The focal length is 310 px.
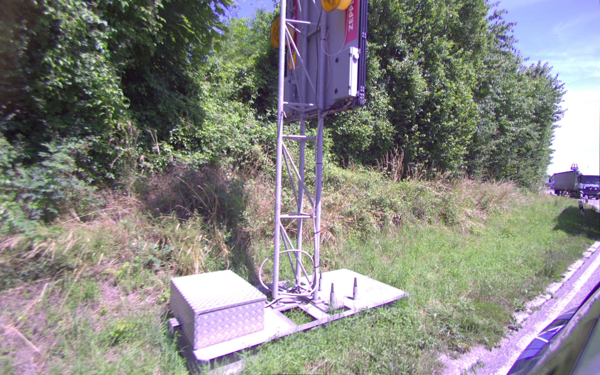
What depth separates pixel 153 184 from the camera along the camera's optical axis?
5286 mm

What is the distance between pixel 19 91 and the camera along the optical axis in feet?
12.5

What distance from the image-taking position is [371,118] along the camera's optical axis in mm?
8732

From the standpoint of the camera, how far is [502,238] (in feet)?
26.1

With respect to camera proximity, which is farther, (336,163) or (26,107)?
(336,163)

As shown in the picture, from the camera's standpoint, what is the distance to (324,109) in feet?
11.0

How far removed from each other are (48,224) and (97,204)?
2.47ft

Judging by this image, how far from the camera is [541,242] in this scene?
751 centimetres

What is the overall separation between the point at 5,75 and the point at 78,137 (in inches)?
41.8

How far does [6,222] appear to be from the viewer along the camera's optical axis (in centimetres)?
331

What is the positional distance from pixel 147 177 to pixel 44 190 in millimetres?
1327

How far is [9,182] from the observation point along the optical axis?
3626mm

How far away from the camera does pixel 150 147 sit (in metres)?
5.31

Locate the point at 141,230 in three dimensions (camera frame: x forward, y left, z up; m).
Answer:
(4.21, 2.10, -0.60)

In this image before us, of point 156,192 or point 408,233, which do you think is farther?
point 408,233

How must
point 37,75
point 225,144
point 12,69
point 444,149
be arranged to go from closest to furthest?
point 12,69, point 37,75, point 225,144, point 444,149

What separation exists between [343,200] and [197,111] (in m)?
3.63

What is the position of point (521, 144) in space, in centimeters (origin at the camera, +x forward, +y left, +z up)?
(1924, -1399, 235)

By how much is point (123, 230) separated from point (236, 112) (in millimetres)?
3787

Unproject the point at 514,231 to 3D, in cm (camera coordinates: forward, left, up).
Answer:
(942, -662, -139)

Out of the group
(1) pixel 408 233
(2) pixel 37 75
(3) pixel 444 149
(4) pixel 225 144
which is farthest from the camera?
(3) pixel 444 149

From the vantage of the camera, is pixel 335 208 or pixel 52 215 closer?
pixel 52 215

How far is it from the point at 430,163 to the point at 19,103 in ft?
32.7
